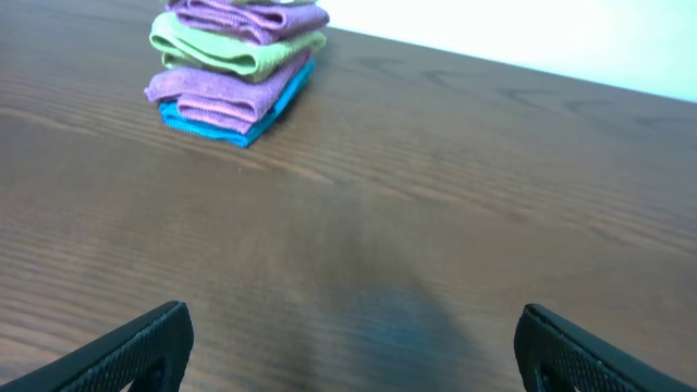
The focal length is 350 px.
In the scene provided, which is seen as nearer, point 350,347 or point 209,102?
point 350,347

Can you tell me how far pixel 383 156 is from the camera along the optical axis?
0.357 metres

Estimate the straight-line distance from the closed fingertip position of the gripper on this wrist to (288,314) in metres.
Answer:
0.149

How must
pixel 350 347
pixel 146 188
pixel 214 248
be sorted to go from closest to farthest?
pixel 350 347 → pixel 214 248 → pixel 146 188

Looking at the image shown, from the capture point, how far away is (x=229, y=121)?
0.319 metres

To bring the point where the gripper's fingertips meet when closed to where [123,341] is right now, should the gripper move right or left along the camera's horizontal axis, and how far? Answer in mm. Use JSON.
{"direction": "left", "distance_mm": 44}

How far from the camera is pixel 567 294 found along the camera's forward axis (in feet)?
0.895

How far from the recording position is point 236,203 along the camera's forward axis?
11.39 inches

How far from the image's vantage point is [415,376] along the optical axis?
21.6 centimetres

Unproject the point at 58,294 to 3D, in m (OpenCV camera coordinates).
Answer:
(-0.184, 0.062, 0.219)

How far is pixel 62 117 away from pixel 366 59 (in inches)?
14.15

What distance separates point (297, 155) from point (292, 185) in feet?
0.136

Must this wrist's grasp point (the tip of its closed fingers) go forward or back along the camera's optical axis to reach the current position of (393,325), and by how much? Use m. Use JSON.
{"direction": "forward", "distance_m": 0.141}

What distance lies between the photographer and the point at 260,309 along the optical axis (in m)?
0.231

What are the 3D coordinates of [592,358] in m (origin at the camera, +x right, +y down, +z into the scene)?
(0.046, 0.031, 0.066)

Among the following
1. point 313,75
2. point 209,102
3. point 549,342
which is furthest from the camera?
point 313,75

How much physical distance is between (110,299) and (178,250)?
0.162 feet

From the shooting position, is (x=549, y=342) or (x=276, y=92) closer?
(x=549, y=342)

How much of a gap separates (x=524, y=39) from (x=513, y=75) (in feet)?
0.242

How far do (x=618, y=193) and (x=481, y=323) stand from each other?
0.806ft

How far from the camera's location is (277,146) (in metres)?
0.345

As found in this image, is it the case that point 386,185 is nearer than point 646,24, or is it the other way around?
point 386,185

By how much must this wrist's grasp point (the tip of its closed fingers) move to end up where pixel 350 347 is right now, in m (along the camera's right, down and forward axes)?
(0.000, 0.062, 0.127)

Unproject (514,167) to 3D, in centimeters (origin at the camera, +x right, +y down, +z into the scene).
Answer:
(17.4, -3.1, 37.6)

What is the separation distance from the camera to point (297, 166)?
0.331 m

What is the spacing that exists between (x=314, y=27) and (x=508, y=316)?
1.077 ft

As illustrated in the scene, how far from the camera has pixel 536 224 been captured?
321mm
